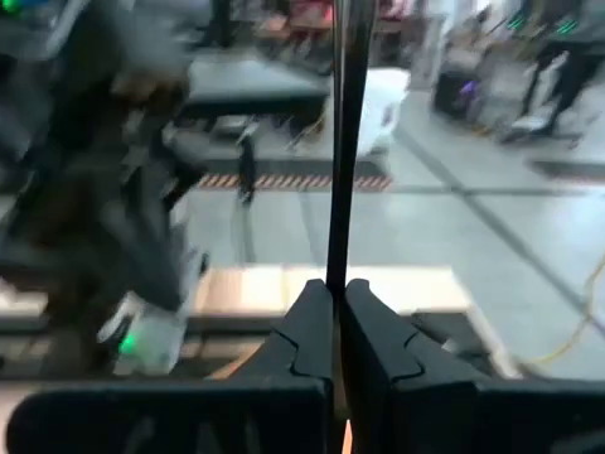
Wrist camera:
The 3D distance between pixel (x=293, y=289) and pixel (x=145, y=275) comes to 0.28 m.
Looking through the camera, pixel (x=507, y=46) is about 4.14 m away.
The range from the camera to pixel (x=430, y=87) is 4.59 m.
Seen from the camera, pixel (x=293, y=289) lies at a depth of 0.49 m.
The image puts pixel (x=352, y=320) at a depth of 0.08 m.
The distance from the camera to pixel (x=448, y=184) is 3.07 m.
Between pixel (x=145, y=275) and pixel (x=448, y=209), the greater distance from the camera belongs to pixel (x=448, y=209).
The distance from pixel (x=430, y=87) to pixel (x=448, y=209) is 2.36 m.
